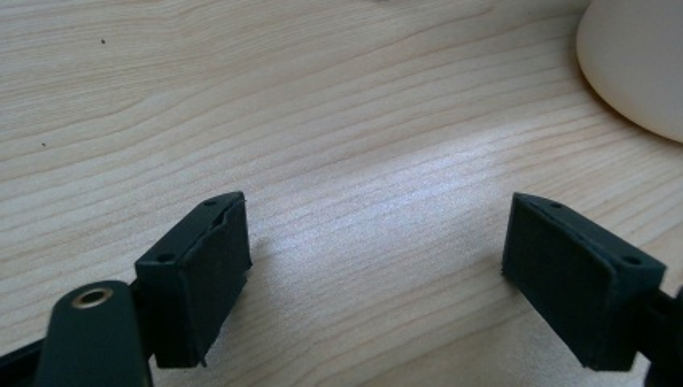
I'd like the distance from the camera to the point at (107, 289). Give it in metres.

0.060 m

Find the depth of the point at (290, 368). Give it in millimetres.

91 mm

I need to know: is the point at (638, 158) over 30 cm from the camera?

no

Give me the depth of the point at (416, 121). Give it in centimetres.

13.0 cm

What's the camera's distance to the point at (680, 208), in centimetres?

11.2 cm

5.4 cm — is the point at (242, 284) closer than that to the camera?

no

